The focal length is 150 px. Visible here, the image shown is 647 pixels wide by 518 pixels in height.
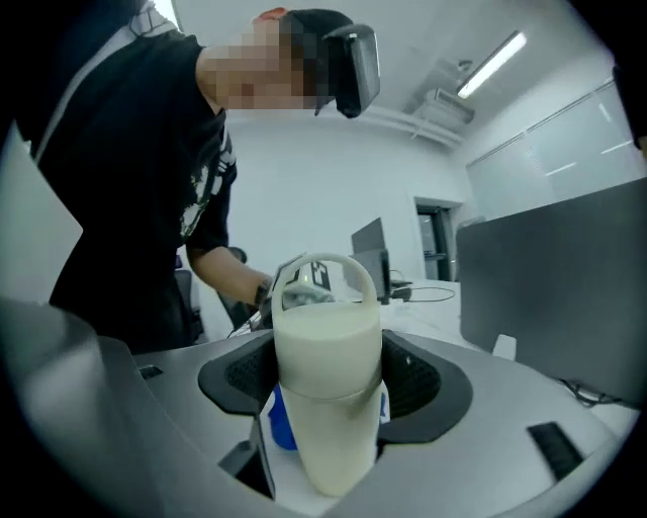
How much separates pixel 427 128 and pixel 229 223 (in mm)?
2985

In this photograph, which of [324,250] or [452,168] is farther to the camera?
[452,168]

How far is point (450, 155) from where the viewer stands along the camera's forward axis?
6.604 ft

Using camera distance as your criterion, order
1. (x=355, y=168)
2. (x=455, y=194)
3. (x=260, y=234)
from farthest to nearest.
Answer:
(x=455, y=194) > (x=355, y=168) > (x=260, y=234)

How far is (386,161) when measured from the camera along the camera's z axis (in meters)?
1.85

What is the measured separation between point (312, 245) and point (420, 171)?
1954 mm

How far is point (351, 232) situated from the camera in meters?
1.70

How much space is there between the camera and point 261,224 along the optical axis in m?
1.54

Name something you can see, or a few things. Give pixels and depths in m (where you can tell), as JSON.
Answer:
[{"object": "loop handle", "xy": [326, 271]}, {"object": "cream drink container", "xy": [324, 354], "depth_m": 0.059}]

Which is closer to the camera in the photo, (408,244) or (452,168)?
(408,244)

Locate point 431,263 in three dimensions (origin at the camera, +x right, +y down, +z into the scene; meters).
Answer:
(1.690, 0.101, 2.325)

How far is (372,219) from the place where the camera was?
69.06 inches

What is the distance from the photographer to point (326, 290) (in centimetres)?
21.9

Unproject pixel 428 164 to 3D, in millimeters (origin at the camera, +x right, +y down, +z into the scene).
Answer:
(1547, -1495, 1982)

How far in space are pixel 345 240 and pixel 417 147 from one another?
81.24 inches

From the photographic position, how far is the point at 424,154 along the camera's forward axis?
1.99 meters

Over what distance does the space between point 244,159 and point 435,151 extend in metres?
3.02

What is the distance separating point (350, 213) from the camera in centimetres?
171.3
